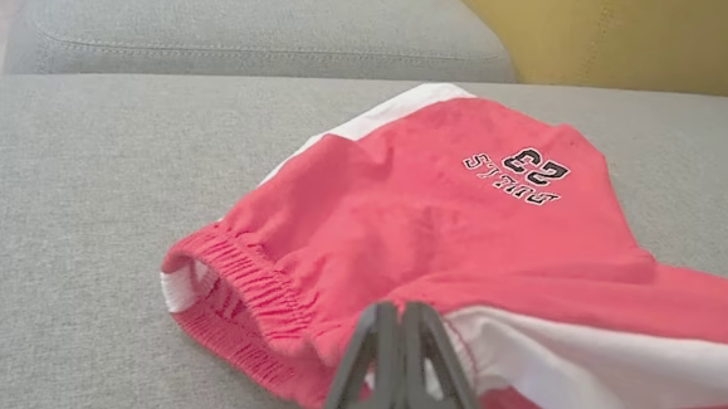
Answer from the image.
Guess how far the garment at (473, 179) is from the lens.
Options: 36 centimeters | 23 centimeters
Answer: 36 centimeters
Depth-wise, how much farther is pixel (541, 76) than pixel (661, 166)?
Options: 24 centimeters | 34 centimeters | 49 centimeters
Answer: 34 centimeters
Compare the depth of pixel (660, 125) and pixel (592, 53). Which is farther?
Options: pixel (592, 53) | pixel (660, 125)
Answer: pixel (592, 53)
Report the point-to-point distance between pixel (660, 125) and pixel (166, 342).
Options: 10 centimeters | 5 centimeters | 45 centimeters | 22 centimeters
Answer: 45 centimeters
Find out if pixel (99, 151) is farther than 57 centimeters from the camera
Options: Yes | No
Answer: No
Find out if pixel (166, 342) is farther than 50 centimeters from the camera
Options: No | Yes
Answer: No
